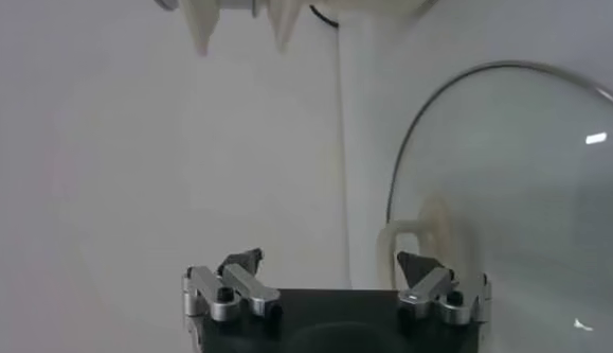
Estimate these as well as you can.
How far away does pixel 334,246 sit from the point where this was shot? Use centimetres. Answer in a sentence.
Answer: The range from the camera to pixel 334,246 is 54 centimetres.
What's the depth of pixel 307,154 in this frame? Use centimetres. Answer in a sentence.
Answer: From where the picture was taken, pixel 307,154 is about 54 centimetres away.
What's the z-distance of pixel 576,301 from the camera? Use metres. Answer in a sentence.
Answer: In this image, the depth of pixel 576,301 is roughly 0.17 metres.
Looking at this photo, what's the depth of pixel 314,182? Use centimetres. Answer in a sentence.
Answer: Looking through the camera, pixel 314,182 is about 54 centimetres away.
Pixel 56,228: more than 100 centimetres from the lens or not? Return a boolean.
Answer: False
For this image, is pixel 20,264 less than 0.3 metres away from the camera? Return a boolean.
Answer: False
